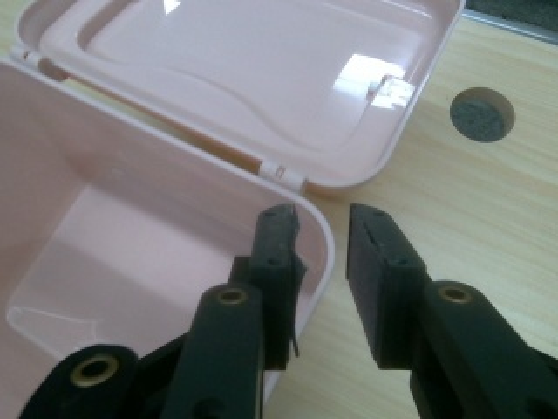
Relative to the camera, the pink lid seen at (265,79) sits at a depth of 22.3 cm.
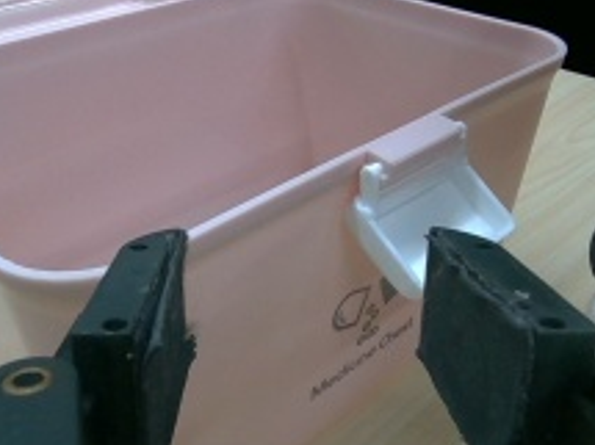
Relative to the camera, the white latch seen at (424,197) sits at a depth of 17.6 cm.
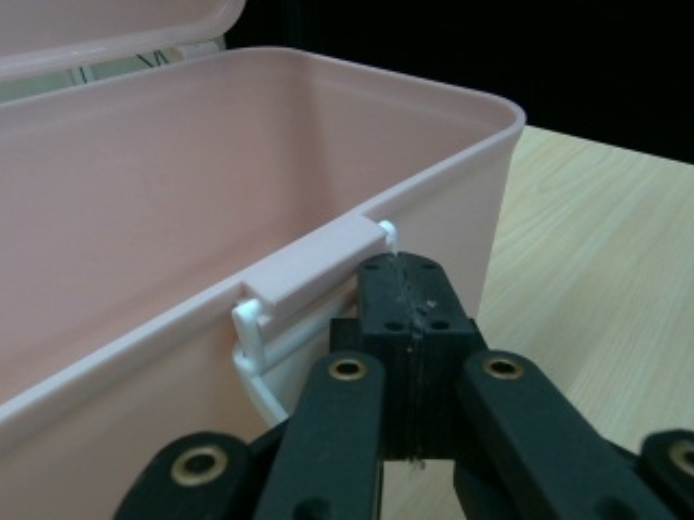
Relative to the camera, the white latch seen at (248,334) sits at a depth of 8.9 cm.
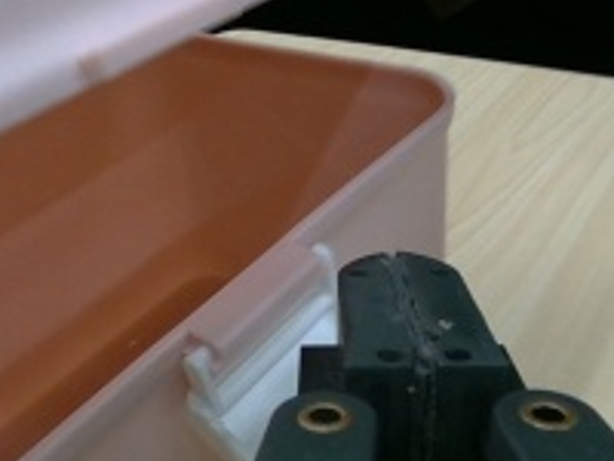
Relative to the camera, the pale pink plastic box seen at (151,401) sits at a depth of 12.5 cm.
